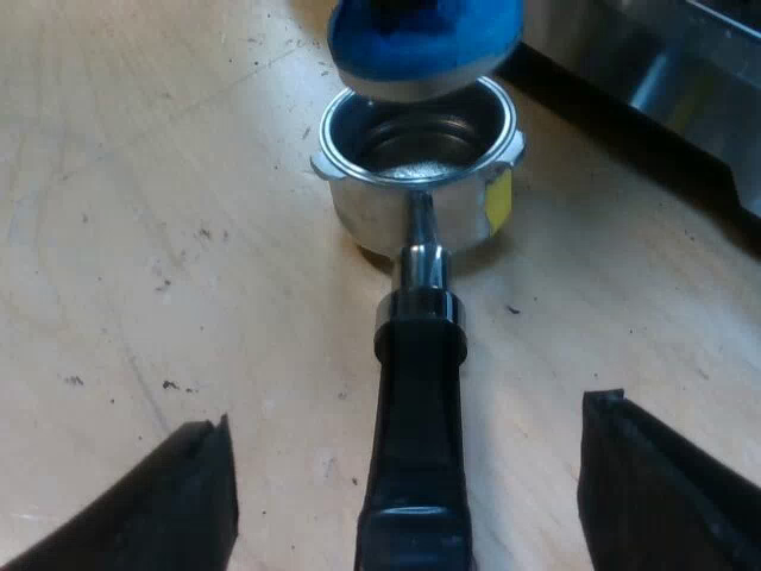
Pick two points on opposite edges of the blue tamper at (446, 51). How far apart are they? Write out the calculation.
Actual size ≈ 4.4 cm
Opposite edges: (331, 51), (511, 51)
Size in pixels = 511 − 331 = 180 px
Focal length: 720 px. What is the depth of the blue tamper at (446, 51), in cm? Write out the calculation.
Distance = focal length × actual size ÷ size in pixels = 720 × 4.4 ÷ 180 = 17.6 cm
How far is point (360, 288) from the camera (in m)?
0.232
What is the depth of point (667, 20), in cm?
22.8
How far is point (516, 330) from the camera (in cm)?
22.3
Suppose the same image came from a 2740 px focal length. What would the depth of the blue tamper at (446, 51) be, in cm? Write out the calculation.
Distance = focal length × actual size ÷ size in pixels = 2740 × 4.4 ÷ 180 = 67.0 cm
